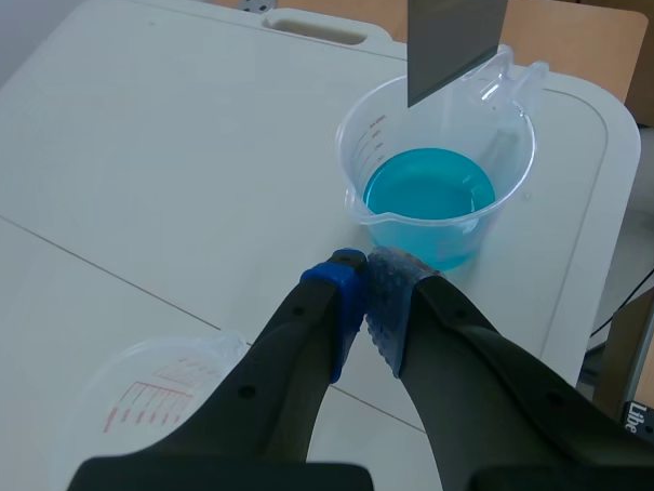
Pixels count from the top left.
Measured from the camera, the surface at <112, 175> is 14 in away.
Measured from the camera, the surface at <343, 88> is 14 in away.
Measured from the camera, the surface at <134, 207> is 13 in away.
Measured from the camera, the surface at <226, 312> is 11 in away.
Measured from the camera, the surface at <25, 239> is 14 in away.
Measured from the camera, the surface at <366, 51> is 15 in away.
